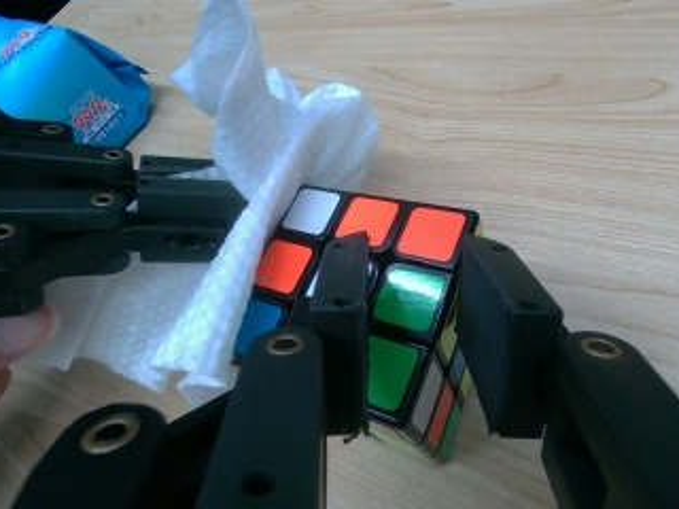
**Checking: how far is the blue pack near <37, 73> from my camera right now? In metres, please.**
0.25 metres

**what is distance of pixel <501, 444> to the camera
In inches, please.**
5 inches

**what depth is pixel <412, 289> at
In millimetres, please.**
95 millimetres

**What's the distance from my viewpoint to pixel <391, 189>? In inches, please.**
8 inches

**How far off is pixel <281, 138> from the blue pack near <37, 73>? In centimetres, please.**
20 centimetres

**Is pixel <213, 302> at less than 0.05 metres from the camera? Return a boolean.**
false

